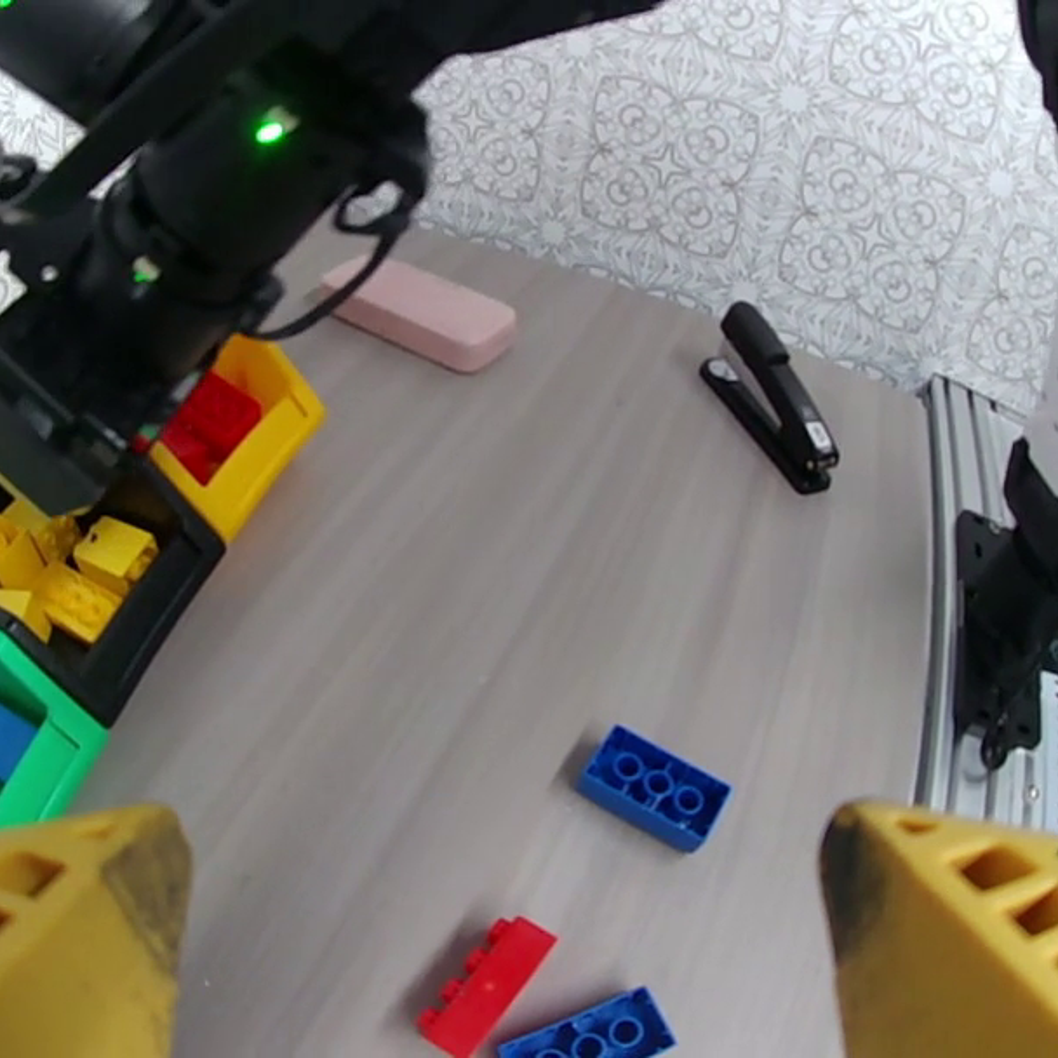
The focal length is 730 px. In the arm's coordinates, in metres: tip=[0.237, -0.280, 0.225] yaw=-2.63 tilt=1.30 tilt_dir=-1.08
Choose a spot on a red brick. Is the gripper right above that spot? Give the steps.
Red brick: at (486, 984)
Going straight down, the gripper lands at: (460, 1010)
Gap right in the picture ≈ 0.010 m
Gap up in the picture ≈ 0.012 m
Picture right, in the arm's axes = (cos(yaw), sin(yaw)) = (cos(-2.63), sin(-2.63)) = (-0.872, -0.490)
Picture up, in the arm's axes = (-sin(yaw), cos(yaw)) = (0.490, -0.872)
Move = gap right * picture right + gap up * picture up = 0.010 * (-0.872, -0.490) + 0.012 * (0.490, -0.872) = (-0.003, -0.015) m
Goal = tip + move = (0.237, -0.280) + (-0.003, -0.015) = (0.234, -0.295) m
Distance to move = sqrt((-0.003)^2 + (-0.015)^2) = 0.015 m
Lined up (within 0.02 m)? 0.015 < 0.02, so yes
